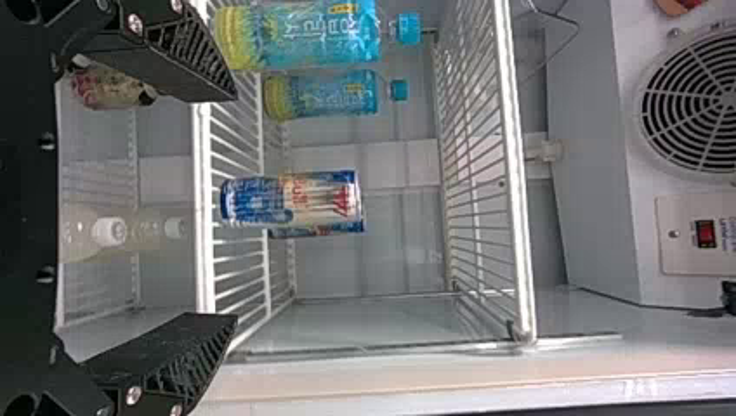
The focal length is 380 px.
[INFO] point (245, 221) distance from viewpoint: 366 mm
[INFO] distance point (292, 151) to point (245, 221): 333 mm
[INFO] distance from point (138, 309) to point (716, 80): 889 mm
[INFO] 3D dist point (641, 66) to point (514, 248): 338 mm
[INFO] more remote of point (716, 80) and point (292, 151): point (292, 151)
